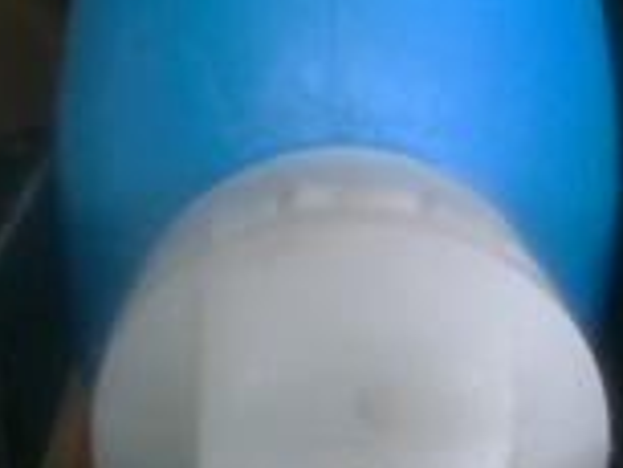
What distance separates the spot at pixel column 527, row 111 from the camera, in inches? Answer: roughly 3.0 in
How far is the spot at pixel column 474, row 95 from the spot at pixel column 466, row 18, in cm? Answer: roughly 0.6 cm
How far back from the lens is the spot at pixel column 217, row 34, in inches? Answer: roughly 2.9 in
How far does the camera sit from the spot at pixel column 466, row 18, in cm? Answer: roughly 7.4 cm
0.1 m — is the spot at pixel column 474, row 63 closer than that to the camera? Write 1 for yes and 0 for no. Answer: 1
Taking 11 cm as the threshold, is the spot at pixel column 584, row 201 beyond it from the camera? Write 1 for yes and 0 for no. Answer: 0
